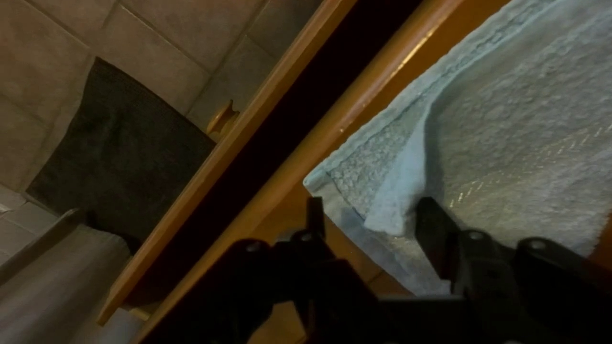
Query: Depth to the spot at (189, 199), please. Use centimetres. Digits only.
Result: 33.4
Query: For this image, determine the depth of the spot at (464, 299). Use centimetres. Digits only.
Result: 9.5
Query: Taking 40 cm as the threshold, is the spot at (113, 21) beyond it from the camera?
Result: yes
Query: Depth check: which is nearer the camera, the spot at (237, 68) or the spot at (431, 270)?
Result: spot at (431, 270)
